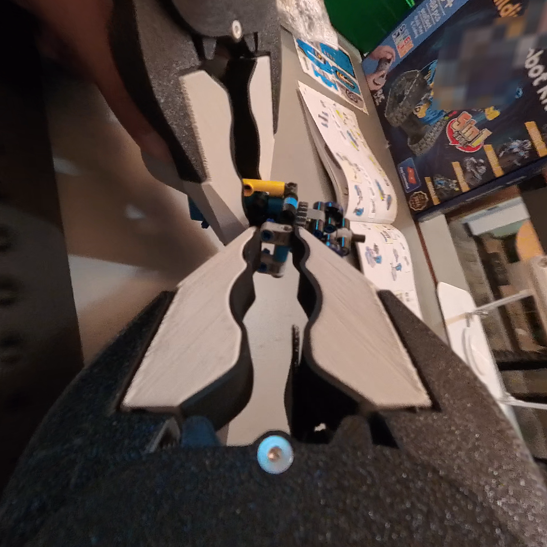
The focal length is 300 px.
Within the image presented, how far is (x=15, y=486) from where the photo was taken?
54 millimetres

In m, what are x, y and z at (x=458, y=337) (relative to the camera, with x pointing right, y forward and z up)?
(0.286, 0.463, -0.096)

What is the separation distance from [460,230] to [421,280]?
11.167 feet

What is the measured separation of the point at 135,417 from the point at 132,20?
11.0cm

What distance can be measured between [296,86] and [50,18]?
1.000ft

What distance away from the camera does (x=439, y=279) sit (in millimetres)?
492

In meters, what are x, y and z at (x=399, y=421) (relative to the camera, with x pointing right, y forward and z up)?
(0.025, 0.061, -0.029)

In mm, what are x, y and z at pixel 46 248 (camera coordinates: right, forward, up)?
(-98, 133, 11)

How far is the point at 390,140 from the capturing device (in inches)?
20.01

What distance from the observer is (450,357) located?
7.3 centimetres

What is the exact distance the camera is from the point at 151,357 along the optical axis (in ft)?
0.25

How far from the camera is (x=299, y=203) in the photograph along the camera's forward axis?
161 mm

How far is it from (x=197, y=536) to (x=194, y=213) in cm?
14.6

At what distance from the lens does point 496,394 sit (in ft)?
1.59

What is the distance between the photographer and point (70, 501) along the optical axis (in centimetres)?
5.2

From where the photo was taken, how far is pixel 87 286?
0.15 meters
